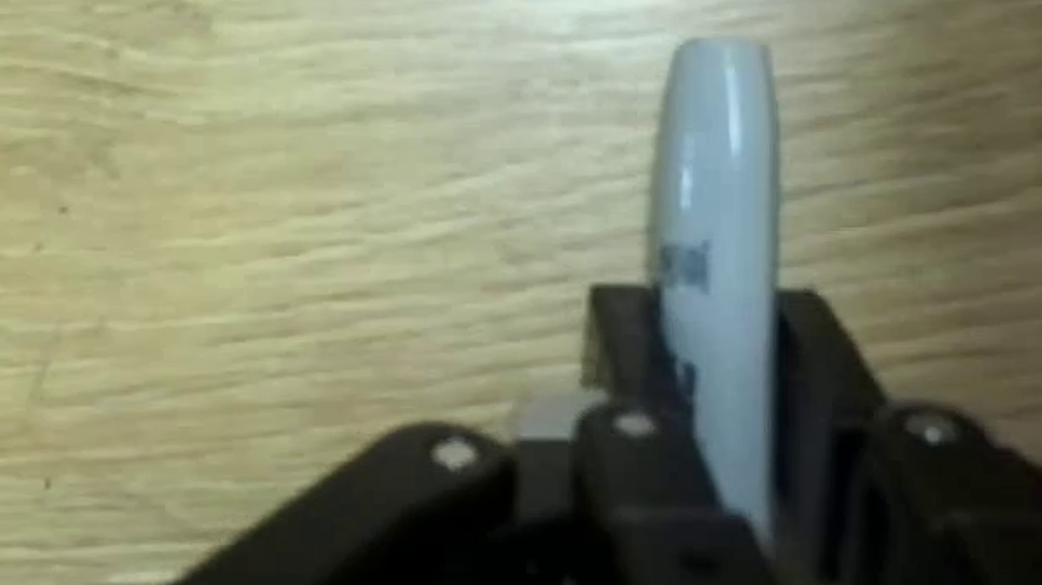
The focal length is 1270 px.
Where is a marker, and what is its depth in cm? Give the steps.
Location: (719, 183)
Edges: (660, 295), (775, 295)
Apparent size = 775 - 660 = 115 px
Real size ≈ 1.4 cm
Depth = focal length × real size / apparent size = 1270 × 1.4 / 115 = 15.5 cm
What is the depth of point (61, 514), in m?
0.19
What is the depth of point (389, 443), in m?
0.12
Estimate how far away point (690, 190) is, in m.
0.16
